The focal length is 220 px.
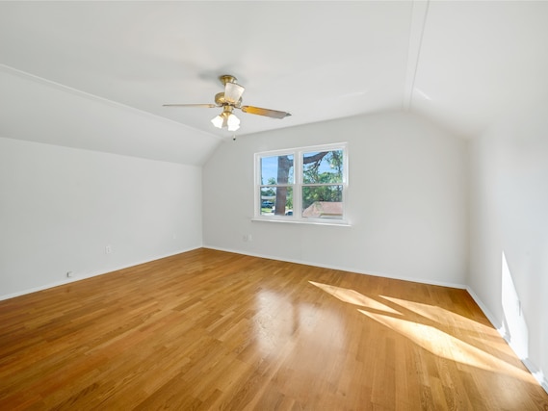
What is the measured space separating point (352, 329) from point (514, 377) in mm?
1045

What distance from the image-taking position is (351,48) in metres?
1.84

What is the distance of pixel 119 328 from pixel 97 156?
2684 mm

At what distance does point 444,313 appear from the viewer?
8.06ft

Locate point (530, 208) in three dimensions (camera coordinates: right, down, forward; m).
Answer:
(1.85, 0.02, 1.73)

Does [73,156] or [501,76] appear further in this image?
[73,156]

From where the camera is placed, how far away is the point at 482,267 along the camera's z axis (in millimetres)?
2582

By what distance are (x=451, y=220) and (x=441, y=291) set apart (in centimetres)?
92

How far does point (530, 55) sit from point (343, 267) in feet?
9.90

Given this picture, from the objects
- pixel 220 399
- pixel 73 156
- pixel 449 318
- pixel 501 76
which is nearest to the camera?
pixel 220 399

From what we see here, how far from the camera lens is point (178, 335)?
194 cm

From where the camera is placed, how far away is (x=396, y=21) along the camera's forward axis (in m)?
1.55

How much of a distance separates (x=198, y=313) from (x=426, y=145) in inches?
140

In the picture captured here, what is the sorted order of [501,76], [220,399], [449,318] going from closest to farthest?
[220,399] → [501,76] → [449,318]

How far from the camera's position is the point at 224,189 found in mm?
4899

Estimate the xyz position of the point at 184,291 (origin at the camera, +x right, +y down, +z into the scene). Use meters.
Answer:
(-1.18, 1.11, 2.84)

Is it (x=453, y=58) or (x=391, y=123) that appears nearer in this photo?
(x=453, y=58)

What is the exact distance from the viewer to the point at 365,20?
5.05ft

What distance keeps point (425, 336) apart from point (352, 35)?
8.36 feet

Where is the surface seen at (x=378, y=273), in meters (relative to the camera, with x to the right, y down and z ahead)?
(1.56, 1.04, 3.50)

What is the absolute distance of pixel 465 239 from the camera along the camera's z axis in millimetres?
3033

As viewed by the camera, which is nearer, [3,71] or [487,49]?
[487,49]

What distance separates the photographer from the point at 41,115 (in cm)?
246
